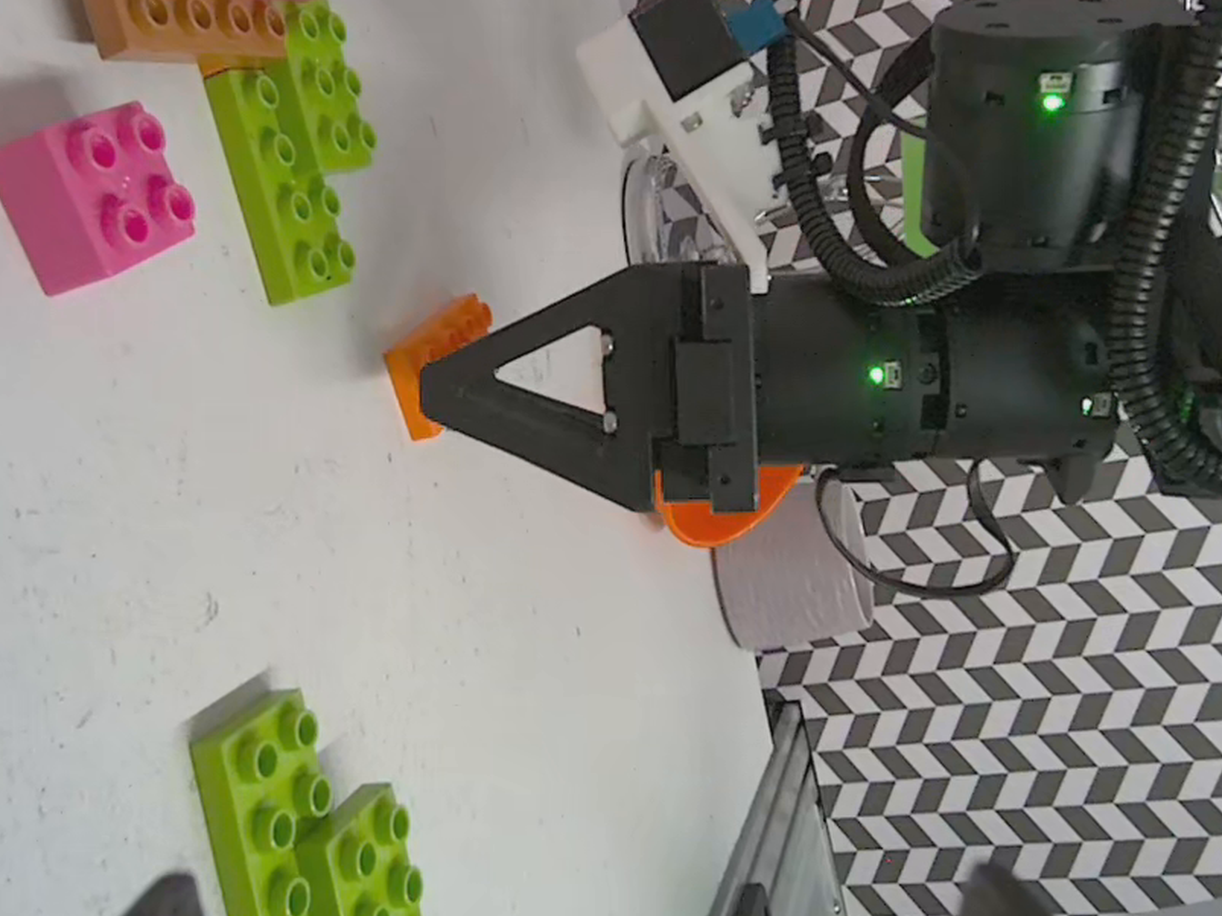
Can I get the width of the pink square near 95,203? [metres] 0.036 meters
